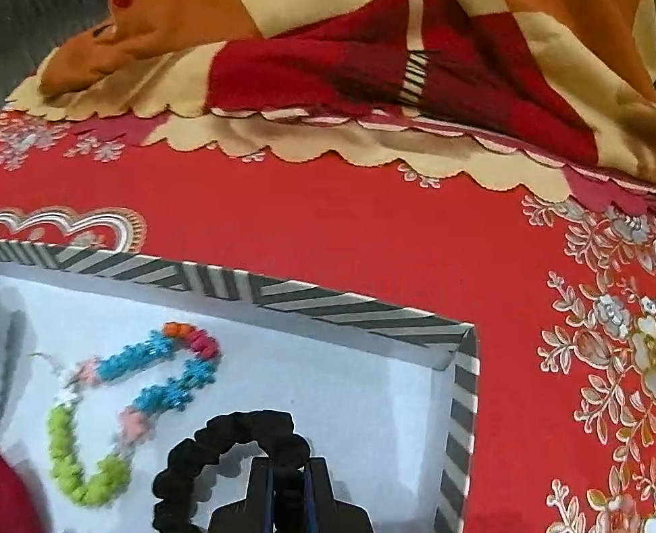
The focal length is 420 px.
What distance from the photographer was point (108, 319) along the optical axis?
173mm

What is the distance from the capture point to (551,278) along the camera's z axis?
0.200 meters

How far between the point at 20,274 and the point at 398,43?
30.5cm

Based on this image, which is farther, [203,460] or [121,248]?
[121,248]

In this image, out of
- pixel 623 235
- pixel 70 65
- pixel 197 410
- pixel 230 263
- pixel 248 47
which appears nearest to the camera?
pixel 197 410

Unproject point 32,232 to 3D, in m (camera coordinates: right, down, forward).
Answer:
(-0.185, -0.033, 0.218)

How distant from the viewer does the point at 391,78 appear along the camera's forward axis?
0.260 metres

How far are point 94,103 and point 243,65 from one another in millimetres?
135

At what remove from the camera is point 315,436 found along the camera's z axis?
0.475 feet

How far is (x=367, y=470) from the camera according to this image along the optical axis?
0.452 ft

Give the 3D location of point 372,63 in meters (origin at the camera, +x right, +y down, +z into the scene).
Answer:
(0.033, -0.142, 0.264)

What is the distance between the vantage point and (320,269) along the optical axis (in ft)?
0.645

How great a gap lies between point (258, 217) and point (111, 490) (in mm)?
149

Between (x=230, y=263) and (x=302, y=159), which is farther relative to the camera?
(x=302, y=159)

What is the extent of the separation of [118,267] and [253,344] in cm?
6.6

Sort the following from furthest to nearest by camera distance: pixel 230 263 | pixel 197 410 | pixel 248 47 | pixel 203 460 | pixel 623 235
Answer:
pixel 248 47, pixel 623 235, pixel 230 263, pixel 197 410, pixel 203 460

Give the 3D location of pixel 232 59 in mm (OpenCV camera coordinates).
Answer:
(-61, -150, 266)

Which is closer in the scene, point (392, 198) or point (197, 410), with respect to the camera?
point (197, 410)

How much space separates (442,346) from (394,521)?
0.216ft

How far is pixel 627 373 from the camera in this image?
6.64 inches

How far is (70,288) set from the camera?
0.597ft

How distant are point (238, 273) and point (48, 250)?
0.095 metres

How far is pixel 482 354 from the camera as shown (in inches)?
6.80
